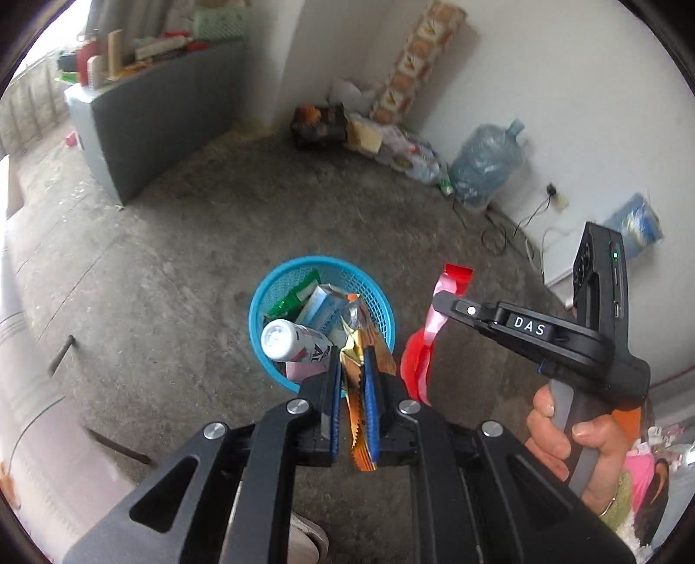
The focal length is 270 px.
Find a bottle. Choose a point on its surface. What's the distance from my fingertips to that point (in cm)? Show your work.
Where the fingertips would meet: at (346, 362), depth ≈ 13.1 cm
Bottle: at (286, 341), depth ≈ 36.9 cm
Forward = object depth − fingertip depth = 36.9 − 13.1 = 23.8 cm
Right of the fingertips ≈ -8.6 cm
Down from the fingertips ≈ 3.5 cm
Distance = √(forward² + right² + down²) = √(23.8² + (-8.6)² + 3.5²) = 25.5 cm
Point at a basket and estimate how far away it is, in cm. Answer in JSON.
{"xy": [339, 273], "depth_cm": 49.2}
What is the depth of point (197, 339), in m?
0.537
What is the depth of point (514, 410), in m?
0.721
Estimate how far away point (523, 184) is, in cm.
105.9
